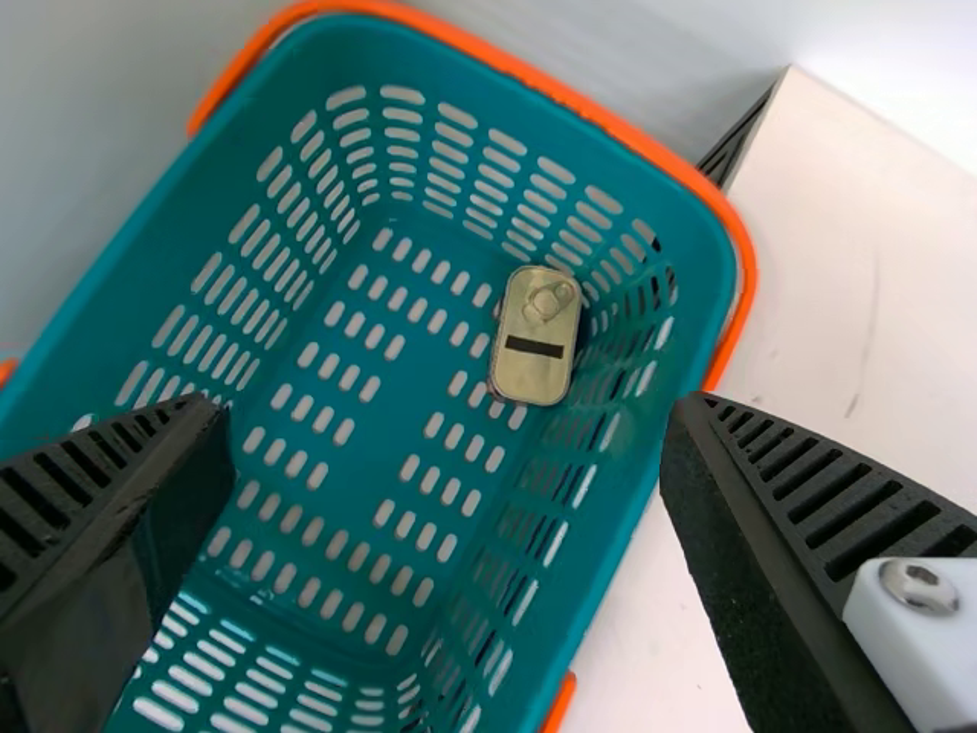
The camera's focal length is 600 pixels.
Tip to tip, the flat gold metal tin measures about 102 mm.
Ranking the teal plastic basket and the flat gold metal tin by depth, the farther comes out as the flat gold metal tin.
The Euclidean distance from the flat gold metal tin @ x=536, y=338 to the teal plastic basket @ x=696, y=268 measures 139 mm.
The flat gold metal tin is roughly 58 mm across.
